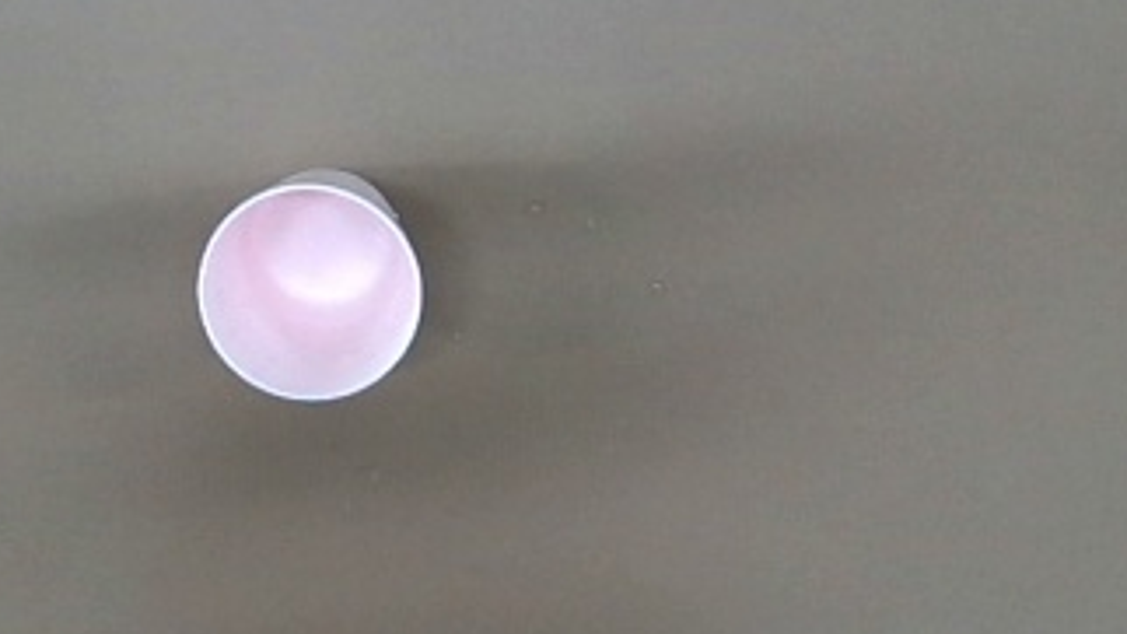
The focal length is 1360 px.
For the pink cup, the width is 8.2 centimetres.
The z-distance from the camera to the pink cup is 53.4 centimetres.
